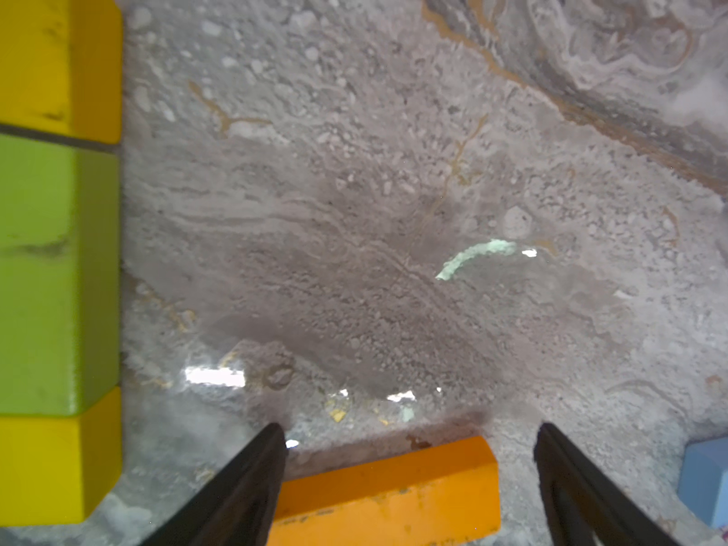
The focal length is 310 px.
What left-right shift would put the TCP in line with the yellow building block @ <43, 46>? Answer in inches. Around 2.8 inches left.
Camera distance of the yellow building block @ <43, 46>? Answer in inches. Estimated at 2.3 inches.
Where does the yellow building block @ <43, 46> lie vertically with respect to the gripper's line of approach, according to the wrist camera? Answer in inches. Looks like 3.8 inches up.
